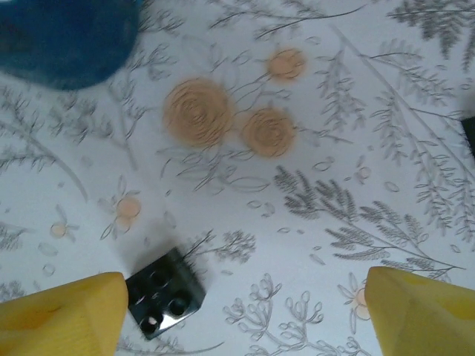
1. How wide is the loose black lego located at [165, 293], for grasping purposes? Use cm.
It's about 3.6 cm across.
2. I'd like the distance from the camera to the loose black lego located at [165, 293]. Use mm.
139 mm or so.
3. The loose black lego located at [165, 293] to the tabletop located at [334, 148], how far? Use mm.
roughly 115 mm
